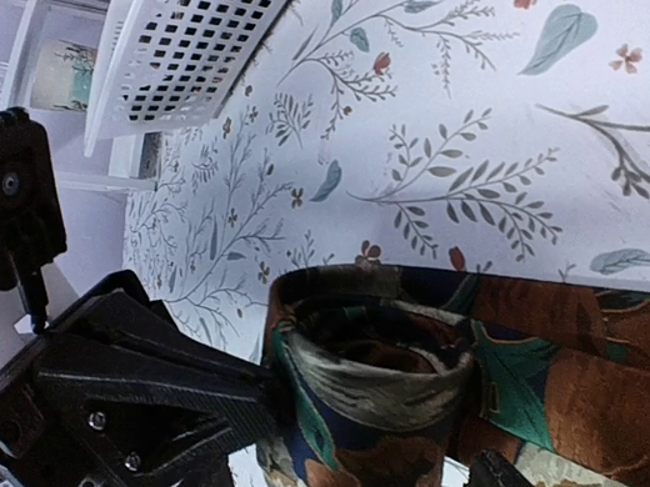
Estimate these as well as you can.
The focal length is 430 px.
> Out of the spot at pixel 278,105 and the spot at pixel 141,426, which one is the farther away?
The spot at pixel 278,105
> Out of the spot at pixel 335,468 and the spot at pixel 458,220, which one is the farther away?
The spot at pixel 458,220
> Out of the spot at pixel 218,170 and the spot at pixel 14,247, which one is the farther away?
The spot at pixel 218,170
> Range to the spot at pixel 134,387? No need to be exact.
11 cm
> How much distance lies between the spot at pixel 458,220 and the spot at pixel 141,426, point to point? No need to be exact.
14 cm
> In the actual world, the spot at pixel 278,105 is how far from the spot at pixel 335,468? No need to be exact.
22 cm
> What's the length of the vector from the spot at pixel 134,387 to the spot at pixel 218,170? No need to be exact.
25 cm
